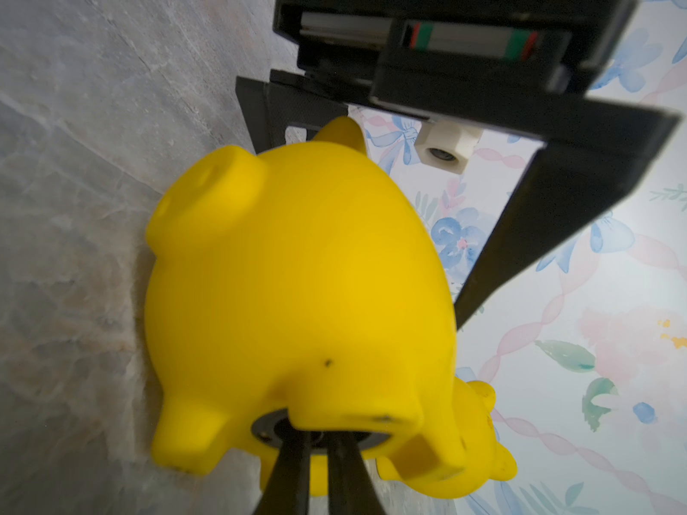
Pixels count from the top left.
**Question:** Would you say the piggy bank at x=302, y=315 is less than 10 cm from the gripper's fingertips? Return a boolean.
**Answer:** True

